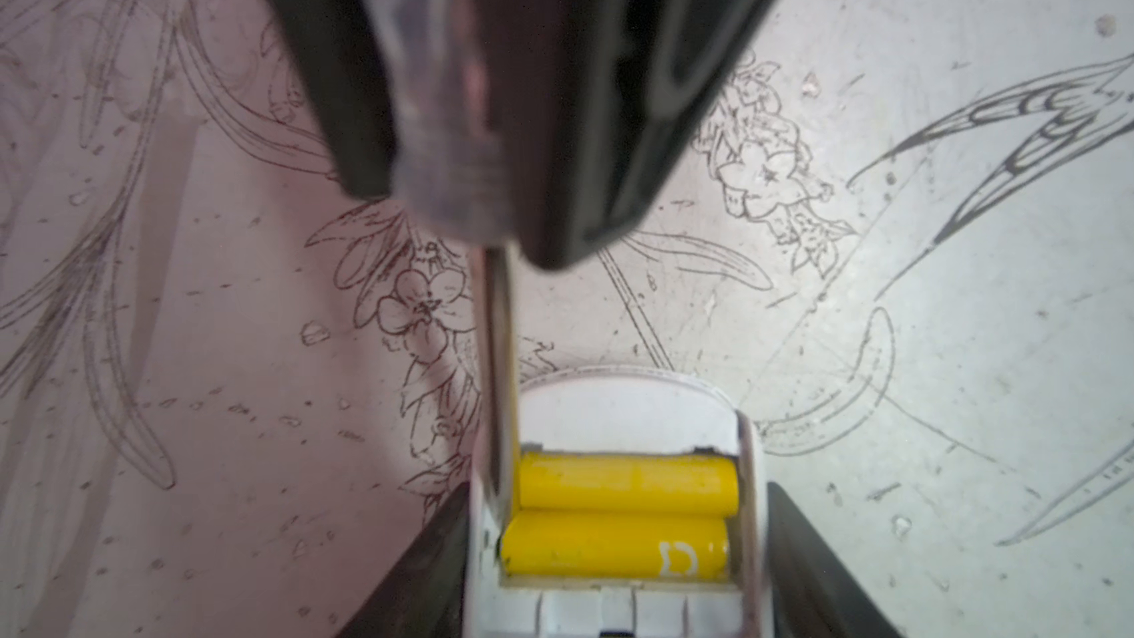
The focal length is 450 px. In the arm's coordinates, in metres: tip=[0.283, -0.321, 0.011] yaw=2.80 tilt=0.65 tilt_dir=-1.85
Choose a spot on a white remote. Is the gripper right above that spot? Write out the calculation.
White remote: at (624, 411)
Going straight down, the gripper lands at: (612, 515)
Offset right in the picture ≈ 0.003 m
Offset up in the picture ≈ 0.020 m
Picture right, in the arm's axes = (cos(yaw), sin(yaw)) = (cos(2.80), sin(2.80)) = (-0.942, 0.335)
Picture up, in the arm's axes = (-sin(yaw), cos(yaw)) = (-0.335, -0.942)
Move = offset right × picture right + offset up × picture up = 0.003 × (-0.942, 0.335) + 0.020 × (-0.335, -0.942) = (-0.010, -0.018) m
Target = tip + move = (0.283, -0.321) + (-0.010, -0.018) = (0.273, -0.339) m
Length of the move = √((-0.010)² + (-0.018)²) = 0.021 m
Lined up (within 0.02 m)? 0.021 ≥ 0.02, so no
